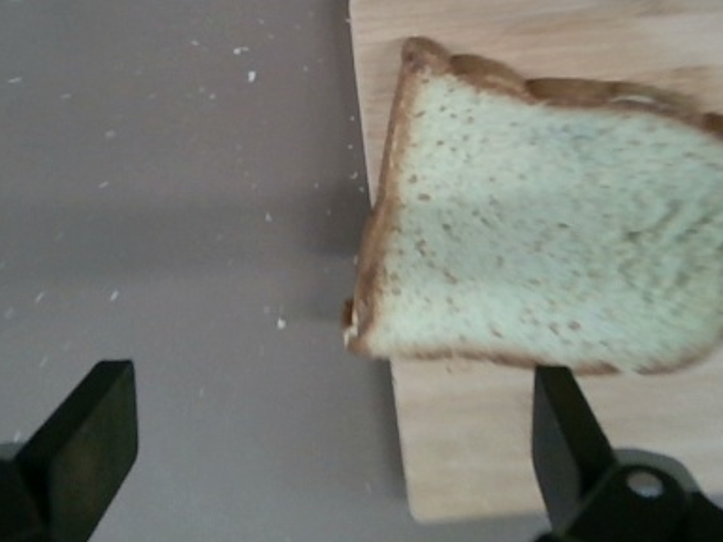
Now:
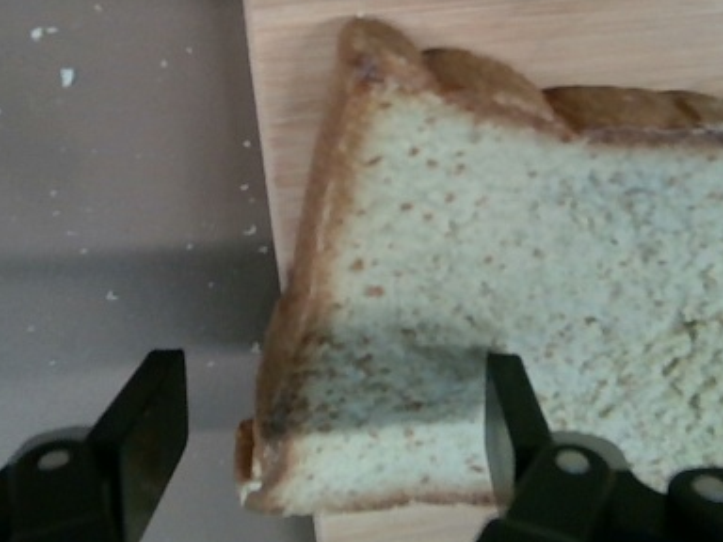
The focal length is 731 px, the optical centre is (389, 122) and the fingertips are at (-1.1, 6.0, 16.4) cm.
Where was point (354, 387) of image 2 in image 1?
[414, 262]
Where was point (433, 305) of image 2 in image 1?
[460, 209]
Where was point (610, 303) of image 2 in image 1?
[574, 214]
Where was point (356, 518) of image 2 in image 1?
[420, 377]
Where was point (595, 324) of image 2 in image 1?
[566, 229]
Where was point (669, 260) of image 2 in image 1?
[609, 186]
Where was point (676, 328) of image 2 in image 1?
[623, 236]
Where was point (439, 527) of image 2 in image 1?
[481, 403]
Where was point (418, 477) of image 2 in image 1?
[457, 335]
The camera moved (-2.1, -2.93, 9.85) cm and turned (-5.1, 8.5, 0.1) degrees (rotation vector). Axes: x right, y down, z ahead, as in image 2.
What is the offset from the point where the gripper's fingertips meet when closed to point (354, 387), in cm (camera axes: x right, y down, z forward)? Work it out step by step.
Same point in image 1: (414, 262)
Lens distortion: small
Corrected for the turn = (414, 262) rotated by (5.1, -8.5, -0.1) degrees = (306, 196)
Parallax in y = 196 - 387 = -191 px
Pixels from centre = 196 - 122 = 74 px
Depth = (focal length * move down - pixels from centre * move ahead) / parallax = (731 * (-2.93) - 74 * 9.85) / (-191) = (-2141.83 - 728.9) / (-191) = -2870.73 / (-191) = 15.0 cm
Right of the camera = (x - centre x) * depth / focal length = (354 - 389) * 15.0 / 731 = -0.7 cm
Down from the camera = (y - centre y) * depth / focal length = (387 - 122) * 15.0 / 731 = 5.4 cm
Offset = (right, down, depth) - fingertips = (-0.7, 5.4, 15.0) - (-1.1, 6.0, 16.4) = (0.4, -0.6, -1.4) cm
Between the fingers? yes
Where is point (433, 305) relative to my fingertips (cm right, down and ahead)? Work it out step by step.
Same point in image 1: (460, 209)
Lens distortion: small
Corrected for the turn = (460, 209) rotated by (5.1, -8.5, -0.1) degrees = (351, 143)
Parallax in y = 143 - 305 = -162 px
Pixels from centre = 143 - 122 = 21 px
Depth = (focal length * move down - pixels from centre * move ahead) / parallax = (731 * (-2.93) - 21 * 9.85) / (-162) = (-2141.83 - 206.85) / (-162) = -2348.68 / (-162) = 14.5 cm
Right of the camera = (x - centre x) * depth / focal length = (433 - 389) * 14.5 / 731 = 0.9 cm
Down from the camera = (y - centre y) * depth / focal length = (305 - 122) * 14.5 / 731 = 3.6 cm
Offset = (right, down, depth) - fingertips = (0.9, 3.6, 14.5) - (-1.1, 6.0, 16.4) = (2.0, -2.4, -1.9) cm
Between the fingers? no
